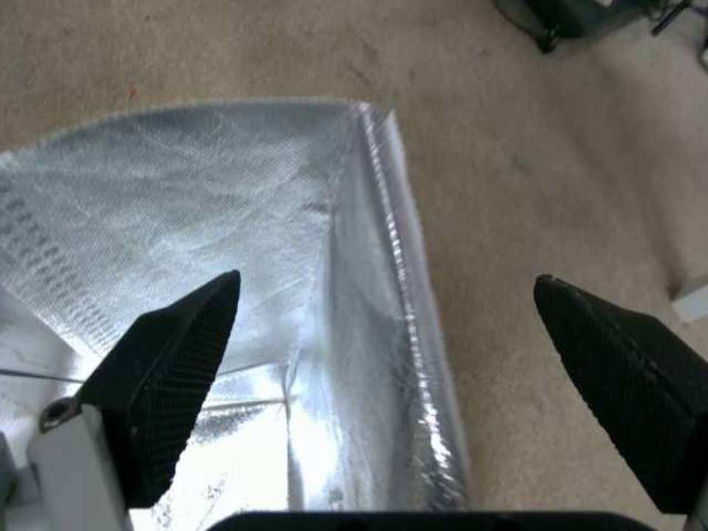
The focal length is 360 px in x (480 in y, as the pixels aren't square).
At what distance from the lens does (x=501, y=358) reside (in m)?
0.414

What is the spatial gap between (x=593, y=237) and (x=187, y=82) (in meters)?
0.616

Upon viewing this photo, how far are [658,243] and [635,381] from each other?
70.4 centimetres

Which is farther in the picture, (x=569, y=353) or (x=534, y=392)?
(x=534, y=392)

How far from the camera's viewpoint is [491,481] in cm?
35.5

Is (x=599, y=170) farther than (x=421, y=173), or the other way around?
(x=599, y=170)

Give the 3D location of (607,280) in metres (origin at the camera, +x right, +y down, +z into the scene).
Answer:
(0.377, 0.016, 0.532)

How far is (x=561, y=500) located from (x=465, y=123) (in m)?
0.420

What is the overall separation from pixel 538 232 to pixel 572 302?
1.577 feet

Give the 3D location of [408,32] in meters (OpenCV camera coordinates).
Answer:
(0.094, -0.316, 0.638)

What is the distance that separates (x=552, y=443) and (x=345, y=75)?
0.460m

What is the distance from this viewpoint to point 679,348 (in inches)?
3.11

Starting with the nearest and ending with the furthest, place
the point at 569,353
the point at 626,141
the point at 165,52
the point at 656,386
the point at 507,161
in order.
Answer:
1. the point at 656,386
2. the point at 569,353
3. the point at 165,52
4. the point at 507,161
5. the point at 626,141

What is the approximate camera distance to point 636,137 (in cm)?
72.4

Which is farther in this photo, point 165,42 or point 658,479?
point 165,42

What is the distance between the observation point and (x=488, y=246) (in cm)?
48.6

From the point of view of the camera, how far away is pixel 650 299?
1.788ft

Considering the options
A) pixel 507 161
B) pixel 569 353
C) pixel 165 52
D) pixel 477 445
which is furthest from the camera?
pixel 507 161

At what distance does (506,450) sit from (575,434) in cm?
9.6

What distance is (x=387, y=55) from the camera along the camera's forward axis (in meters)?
0.596

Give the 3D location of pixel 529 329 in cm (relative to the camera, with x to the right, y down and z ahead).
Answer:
(21.5, 5.9, 44.4)

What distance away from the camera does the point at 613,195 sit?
0.626 m

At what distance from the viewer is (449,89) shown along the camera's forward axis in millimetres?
607
